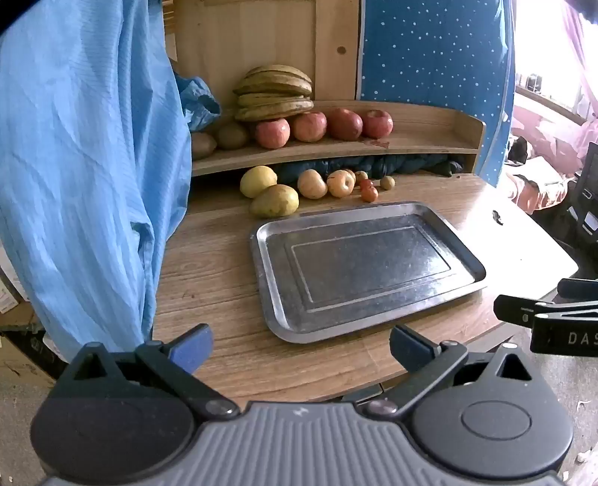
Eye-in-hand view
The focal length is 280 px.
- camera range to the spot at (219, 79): 42.2 cm
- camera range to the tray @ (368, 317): 27.3 cm
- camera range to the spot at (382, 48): 43.4 cm
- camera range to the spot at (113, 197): 21.3 cm
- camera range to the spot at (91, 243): 20.4 cm
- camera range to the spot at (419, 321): 28.4 cm
